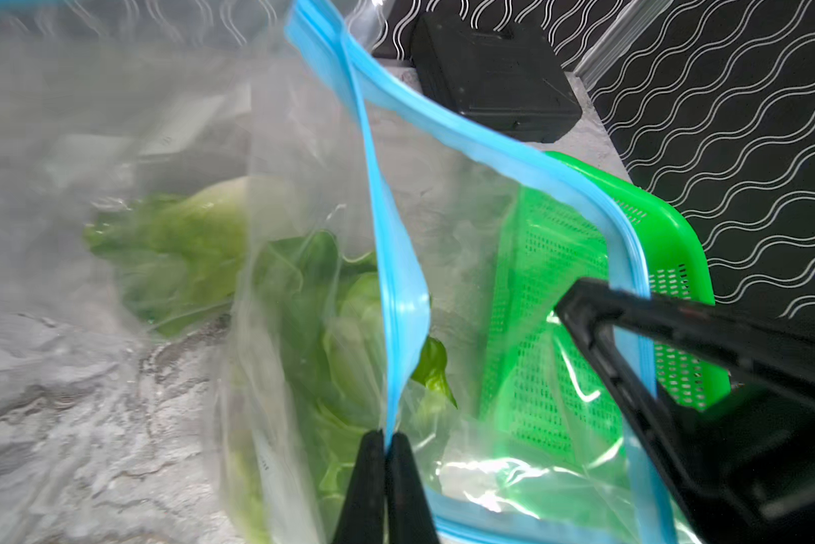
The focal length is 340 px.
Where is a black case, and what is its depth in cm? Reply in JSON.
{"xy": [495, 77], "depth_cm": 48.7}
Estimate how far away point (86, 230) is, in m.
0.33
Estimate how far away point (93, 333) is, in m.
0.30
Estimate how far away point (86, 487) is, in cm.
26.7
